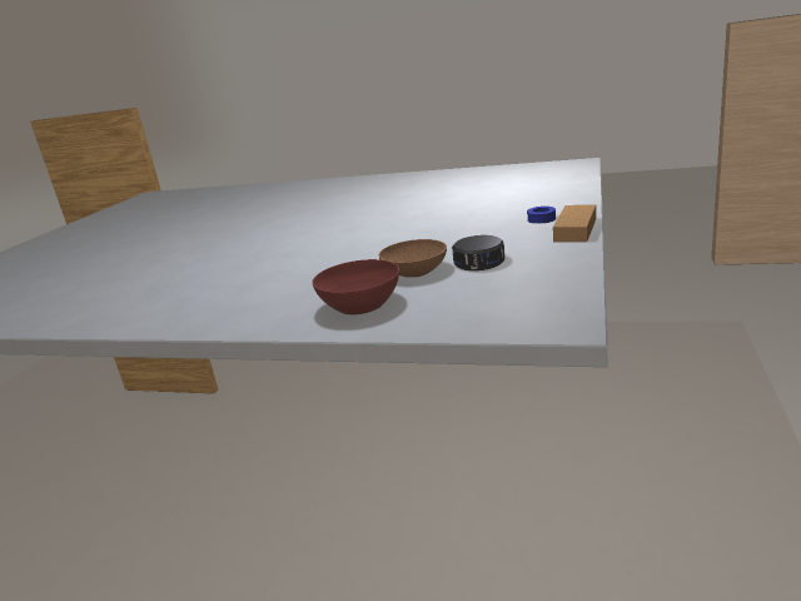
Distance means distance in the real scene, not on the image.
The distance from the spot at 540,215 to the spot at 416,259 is 28 cm.
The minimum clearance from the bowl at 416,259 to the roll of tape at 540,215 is 24 cm.
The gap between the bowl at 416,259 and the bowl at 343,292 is 2 cm.
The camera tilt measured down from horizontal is 23 degrees.
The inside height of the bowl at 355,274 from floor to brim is 4 cm.
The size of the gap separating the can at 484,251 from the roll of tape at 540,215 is 17 cm.
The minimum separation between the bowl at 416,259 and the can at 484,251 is 1 cm.
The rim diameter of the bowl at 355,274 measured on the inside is 13 cm.
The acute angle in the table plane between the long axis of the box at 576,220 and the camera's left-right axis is 67 degrees.
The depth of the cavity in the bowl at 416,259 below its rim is 3 cm.
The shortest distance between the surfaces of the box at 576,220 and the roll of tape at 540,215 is 2 cm.
